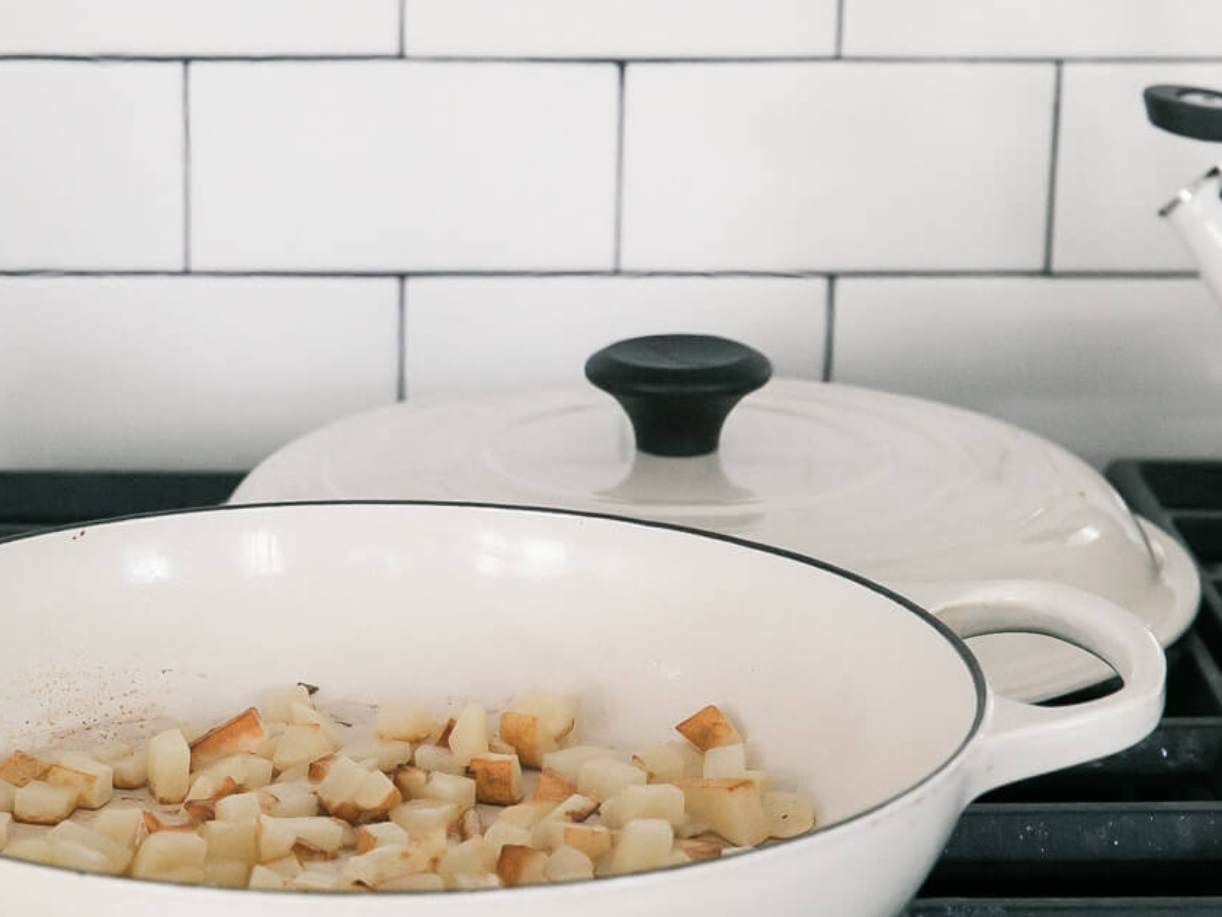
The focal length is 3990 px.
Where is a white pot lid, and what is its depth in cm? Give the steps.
Location: (776, 486)
Edges: (275, 454), (1192, 564)
Size in pixels = sqrt((1192 - 275)^2 + (564 - 454)^2) = 924 px
True size ≈ 28.1 cm
Depth = focal length * true size / size in pixels = 3990 * 28.1 / 924 = 121.3 cm
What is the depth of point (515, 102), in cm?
137.4
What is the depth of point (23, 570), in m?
1.100
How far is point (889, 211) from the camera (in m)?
1.388
